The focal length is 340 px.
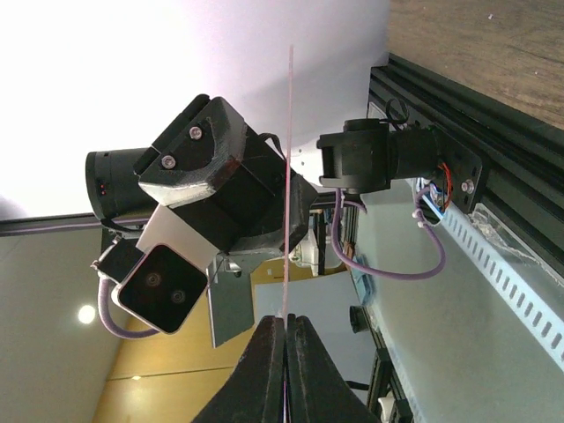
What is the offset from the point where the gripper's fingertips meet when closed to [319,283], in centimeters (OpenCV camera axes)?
(41.6, 73.1, 357.1)

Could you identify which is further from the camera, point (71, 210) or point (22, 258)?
point (22, 258)

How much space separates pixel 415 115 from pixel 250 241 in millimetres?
400

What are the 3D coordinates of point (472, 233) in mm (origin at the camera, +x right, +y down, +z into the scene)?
(219, 25, 388)

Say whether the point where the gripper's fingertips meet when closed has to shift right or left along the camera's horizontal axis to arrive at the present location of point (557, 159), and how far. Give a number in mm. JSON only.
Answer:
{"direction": "right", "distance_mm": 222}

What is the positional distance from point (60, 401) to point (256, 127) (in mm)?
3253

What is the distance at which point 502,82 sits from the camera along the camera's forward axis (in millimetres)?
321

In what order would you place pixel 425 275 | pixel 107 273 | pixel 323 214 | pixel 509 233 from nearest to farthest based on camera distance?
pixel 107 273, pixel 509 233, pixel 425 275, pixel 323 214

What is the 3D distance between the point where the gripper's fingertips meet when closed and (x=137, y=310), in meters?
0.130

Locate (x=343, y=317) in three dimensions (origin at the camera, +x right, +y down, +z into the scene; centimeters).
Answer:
(61.9, 104.4, 337.1)

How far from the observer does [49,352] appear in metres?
2.712

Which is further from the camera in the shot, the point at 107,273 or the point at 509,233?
the point at 509,233

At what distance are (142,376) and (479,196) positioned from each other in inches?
152.75

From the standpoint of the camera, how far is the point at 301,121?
72.8 cm

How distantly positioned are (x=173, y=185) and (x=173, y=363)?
3858mm

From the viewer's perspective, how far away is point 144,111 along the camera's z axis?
26.54 inches

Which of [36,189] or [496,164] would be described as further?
[36,189]

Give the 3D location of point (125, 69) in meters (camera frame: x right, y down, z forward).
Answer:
(-0.285, -0.262, 0.627)

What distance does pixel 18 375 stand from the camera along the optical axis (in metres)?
2.442

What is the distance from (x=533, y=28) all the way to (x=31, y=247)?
10.165 feet

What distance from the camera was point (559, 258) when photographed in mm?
275

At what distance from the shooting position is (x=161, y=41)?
60.7cm

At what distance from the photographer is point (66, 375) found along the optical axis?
287.9 cm

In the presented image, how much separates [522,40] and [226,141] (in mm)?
298

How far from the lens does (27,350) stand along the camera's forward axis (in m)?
2.515

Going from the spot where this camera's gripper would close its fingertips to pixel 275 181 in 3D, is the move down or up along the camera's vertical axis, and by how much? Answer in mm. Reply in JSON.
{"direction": "up", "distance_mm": 53}

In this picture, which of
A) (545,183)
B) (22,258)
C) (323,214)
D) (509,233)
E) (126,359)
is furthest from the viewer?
(126,359)
